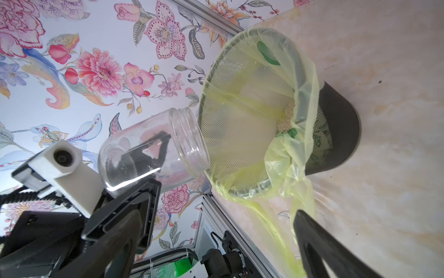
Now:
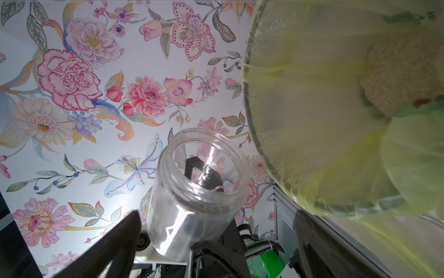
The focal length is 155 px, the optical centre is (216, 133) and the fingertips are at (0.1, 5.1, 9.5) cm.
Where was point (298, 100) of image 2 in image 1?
[237, 123]
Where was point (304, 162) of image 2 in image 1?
[230, 167]
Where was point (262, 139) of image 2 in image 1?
[205, 143]
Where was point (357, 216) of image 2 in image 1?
[249, 195]
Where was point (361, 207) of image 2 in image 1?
[252, 188]
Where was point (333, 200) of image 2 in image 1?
[240, 188]
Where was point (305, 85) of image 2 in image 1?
[244, 114]
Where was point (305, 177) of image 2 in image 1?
[228, 175]
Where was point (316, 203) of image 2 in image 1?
[230, 190]
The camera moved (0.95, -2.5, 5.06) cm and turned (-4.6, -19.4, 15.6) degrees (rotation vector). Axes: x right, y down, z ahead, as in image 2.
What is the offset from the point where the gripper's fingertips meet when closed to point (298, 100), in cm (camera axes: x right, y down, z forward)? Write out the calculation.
Match in image 1: (237, 123)
Lens distortion: small
Without the rotation = (237, 123) rotated by (4.6, 19.4, -15.6) degrees = (289, 95)
Disparity in x = 289 - 298 = -9 px, too small to triangulate
Depth by eye ~ 27.7 cm
Right of the camera ~ 14.5 cm
Down from the camera ~ -5.4 cm
Offset = (right, down, depth) - fingertips = (14.5, -5.4, 27.7) - (0.1, 5.1, 9.5) = (14.4, -10.5, 18.2) cm
Between the fingers? no
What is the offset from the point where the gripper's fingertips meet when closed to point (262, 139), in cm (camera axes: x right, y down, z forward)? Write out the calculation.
Match in image 1: (205, 143)
Lens distortion: small
Without the rotation = (205, 143) rotated by (4.6, 19.4, -15.6) degrees = (259, 126)
Disparity in y = 126 - 139 = -13 px
Pixels from centre = 126 - 133 = -7 px
Depth = (focal length * move down - pixels from centre * move ahead) / disparity = (155 * (-2.5) - (-7) * 5.06) / (-13) = (-387.5 - (-35.42)) / (-13) = -352.08 / (-13) = 27.1 cm
Right of the camera = (x - centre x) * depth / focal length = (262 - 216) * 27.1 / 155 = 8.0 cm
Down from the camera = (y - centre y) * depth / focal length = (139 - 133) * 27.1 / 155 = 1.0 cm
Offset = (right, down, depth) - fingertips = (8.0, 1.0, 27.1) - (0.1, 5.1, 9.5) = (7.9, -4.1, 17.6) cm
Between the fingers? no
